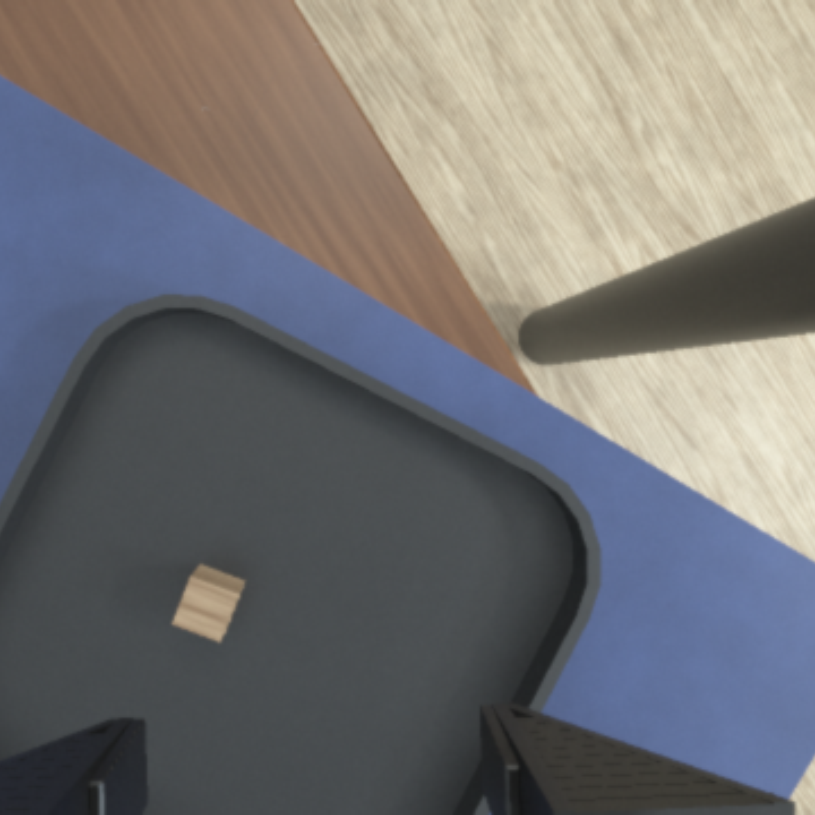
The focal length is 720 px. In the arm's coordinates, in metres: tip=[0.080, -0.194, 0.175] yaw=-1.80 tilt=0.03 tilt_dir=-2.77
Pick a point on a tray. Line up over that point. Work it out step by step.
Tray: at (324, 548)
Going straight down, the gripper lands at: (328, 550)
Offset right in the image ≈ -0.002 m
Offset up in the image ≈ 0.001 m
Image right, in the arm's axes = (cos(yaw), sin(yaw)) = (cos(-1.80), sin(-1.80)) = (-0.227, -0.974)
Image up, in the arm's axes = (-sin(yaw), cos(yaw)) = (0.974, -0.227)
Move = offset right * image right + offset up * image up = -0.002 * (-0.227, -0.974) + 0.001 * (0.974, -0.227) = (0.001, 0.002) m
New position = tip + move = (0.080, -0.194) + (0.001, 0.002) = (0.081, -0.192) m
Distance to move = sqrt(0.001^2 + 0.002^2) = 0.002 m
Lined up already (within 0.02 m)? 0.002 < 0.02, so yes
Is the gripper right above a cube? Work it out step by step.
Cube: at (209, 603)
Going straight down, the gripper lands at: (328, 550)
Offset right in the image ≈ -0.050 m
Offset up in the image ≈ -0.016 m
Image right, in the arm's axes = (cos(yaw), sin(yaw)) = (cos(-1.80), sin(-1.80)) = (-0.227, -0.974)
Image up, in the arm's axes = (-sin(yaw), cos(yaw)) = (0.974, -0.227)
Move = offset right * image right + offset up * image up = -0.050 * (-0.227, -0.974) + (-0.016) * (0.974, -0.227) = (-0.004, 0.052) m
New position = tip + move = (0.080, -0.194) + (-0.004, 0.052) = (0.076, -0.142) m
Distance to move = sqrt((-0.004)^2 + 0.052^2) = 0.052 m
Lined up (within 0.02 m)? 0.052 >= 0.02, so no
